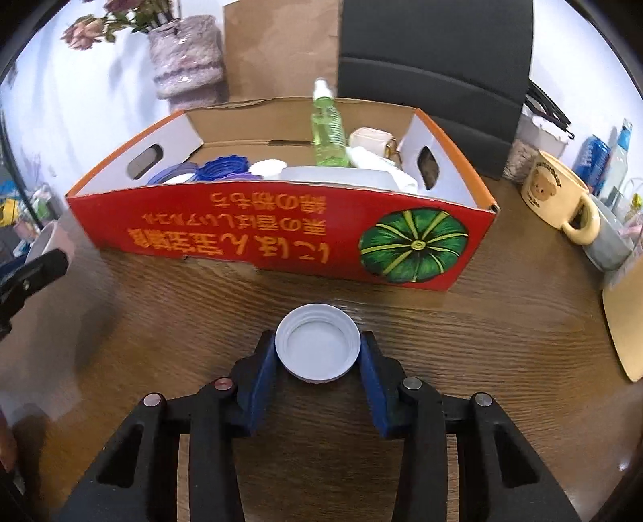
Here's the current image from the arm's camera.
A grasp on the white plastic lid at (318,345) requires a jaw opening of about 4.1 cm.
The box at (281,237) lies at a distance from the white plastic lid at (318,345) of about 6.0 cm.
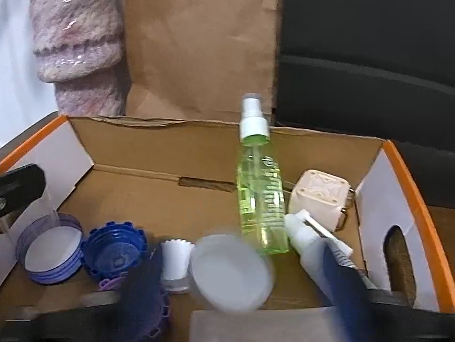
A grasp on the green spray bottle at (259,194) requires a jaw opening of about 3.2 cm.
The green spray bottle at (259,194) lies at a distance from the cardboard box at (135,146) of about 14.6 cm.
